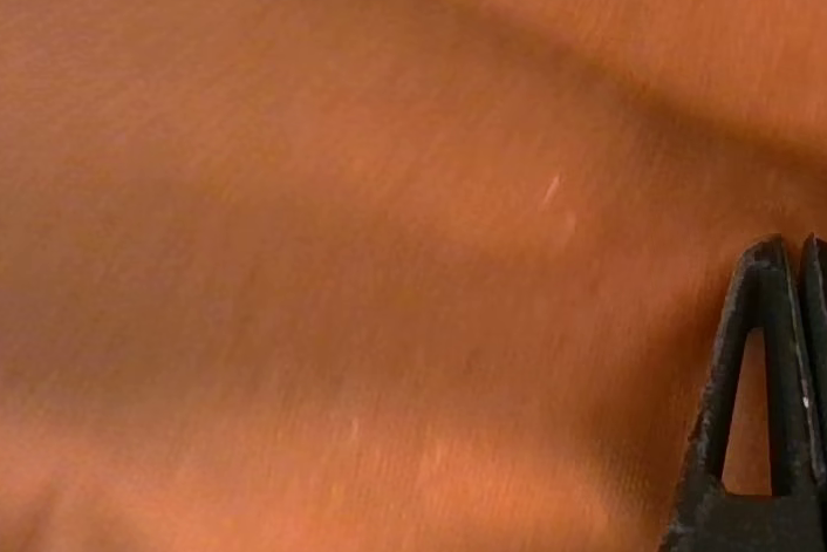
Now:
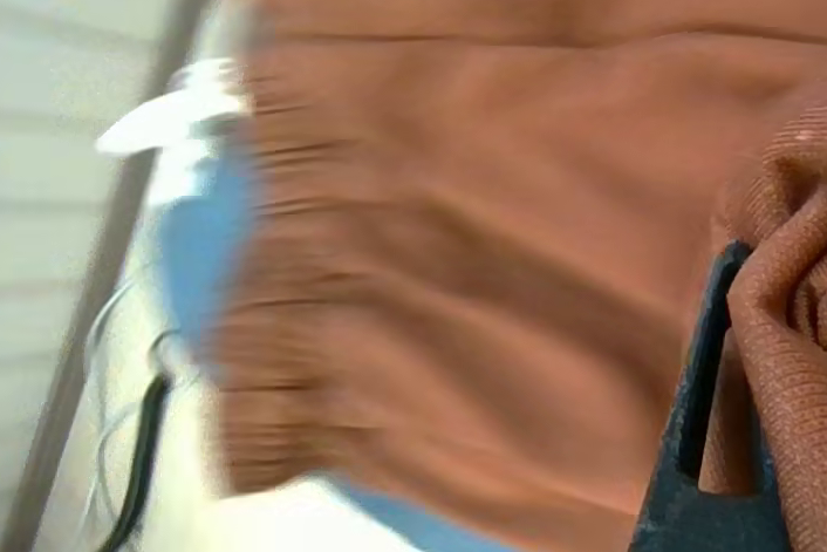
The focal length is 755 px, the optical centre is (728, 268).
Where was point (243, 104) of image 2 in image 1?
out of view
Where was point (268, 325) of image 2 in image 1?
out of view
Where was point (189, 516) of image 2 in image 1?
out of view
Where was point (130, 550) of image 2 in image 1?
out of view
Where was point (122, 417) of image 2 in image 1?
out of view
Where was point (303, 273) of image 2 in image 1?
out of view
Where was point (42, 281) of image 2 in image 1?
out of view
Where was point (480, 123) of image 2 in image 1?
out of view
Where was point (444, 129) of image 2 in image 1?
out of view
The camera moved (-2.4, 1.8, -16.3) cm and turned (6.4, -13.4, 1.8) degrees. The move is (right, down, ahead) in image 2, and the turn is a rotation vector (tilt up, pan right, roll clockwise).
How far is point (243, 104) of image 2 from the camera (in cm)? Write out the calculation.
Same point in image 1: out of view, so can't triangulate
Depth ≈ 30.8 cm
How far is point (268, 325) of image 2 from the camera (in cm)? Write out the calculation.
Same point in image 1: out of view, so can't triangulate
Depth ≈ 30.0 cm
